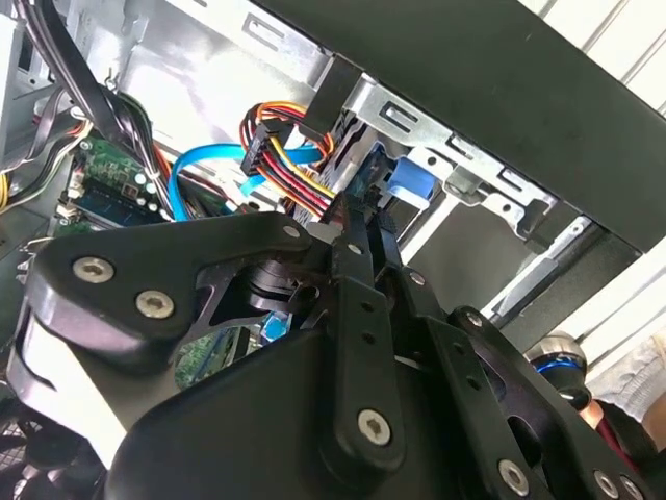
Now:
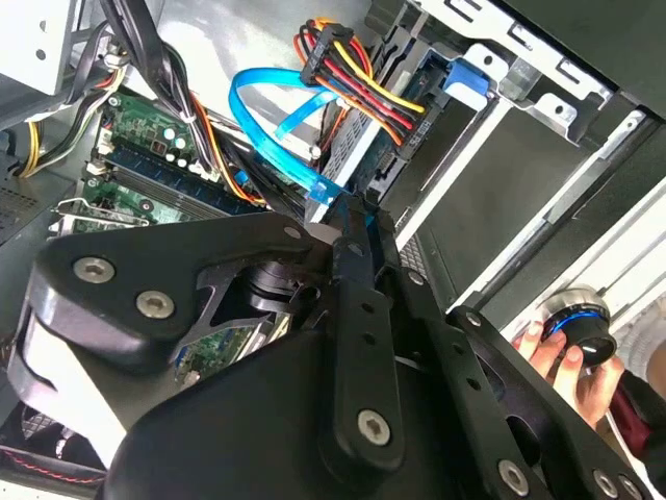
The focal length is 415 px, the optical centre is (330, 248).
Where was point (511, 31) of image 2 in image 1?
[450, 141]
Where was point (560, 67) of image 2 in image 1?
[502, 175]
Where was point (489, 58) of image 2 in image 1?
[433, 159]
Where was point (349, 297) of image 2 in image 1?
on the gripper
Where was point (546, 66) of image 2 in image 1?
[488, 173]
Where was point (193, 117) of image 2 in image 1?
[156, 173]
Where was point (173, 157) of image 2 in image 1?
[144, 201]
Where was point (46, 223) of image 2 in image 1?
[14, 262]
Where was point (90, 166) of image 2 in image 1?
[59, 207]
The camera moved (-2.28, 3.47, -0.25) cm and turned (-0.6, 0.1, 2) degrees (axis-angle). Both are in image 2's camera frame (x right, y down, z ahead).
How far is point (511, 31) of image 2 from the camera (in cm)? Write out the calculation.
In image 1: (450, 141)
Lens distortion: small
Corrected for the turn = (450, 141) rotated by (0.6, -0.1, -2) degrees = (446, 132)
Disparity in y = 132 - 31 = 101 px
Pixels from centre = 132 - 248 = -116 px
Depth = (focal length × move down - pixels from centre × move ahead) / disparity = (415 × 3.47 - (-116) × (-0.25)) / 101 = (1440.05 - 29) / 101 = 1411.05 / 101 = 14.0 cm
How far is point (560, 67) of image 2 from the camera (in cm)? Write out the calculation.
In image 1: (502, 175)
Lens distortion: small
Corrected for the turn = (502, 175) rotated by (0.6, -0.1, -2) degrees = (499, 165)
Disparity in y = 165 - 67 = 98 px
Pixels from centre = 165 - 248 = -83 px
Depth = (focal length × move down - pixels from centre × move ahead) / disparity = (415 × 3.47 - (-83) × (-0.25)) / 98 = (1440.05 - 20.75) / 98 = 1419.3 / 98 = 14.5 cm
